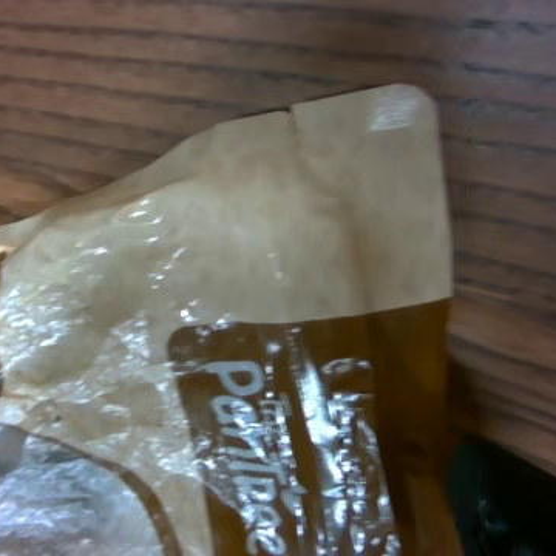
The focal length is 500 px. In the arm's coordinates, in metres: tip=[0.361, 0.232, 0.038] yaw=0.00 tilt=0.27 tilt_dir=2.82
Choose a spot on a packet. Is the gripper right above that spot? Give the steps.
Packet: at (167, 346)
Spot straight below the gripper: (247, 374)
Offset right in the image ≈ -0.022 m
Offset up in the image ≈ 0.004 m
Image right, in the arm's axes = (cos(yaw), sin(yaw)) = (cos(0.00), sin(0.00)) = (1.000, 0.000)
Image up, in the arm's axes = (-sin(yaw), cos(yaw)) = (0.000, 1.000)
Move = offset right × image right + offset up × image up = -0.022 × (1.000, 0.000) + 0.004 × (0.000, 1.000) = (-0.022, 0.004) m
New position = tip + move = (0.361, 0.232) + (-0.022, 0.004) = (0.339, 0.236) m
Length of the move = √((-0.022)² + 0.004²) = 0.022 m
Lined up (within 0.02 m)? 0.022 ≥ 0.02, so no
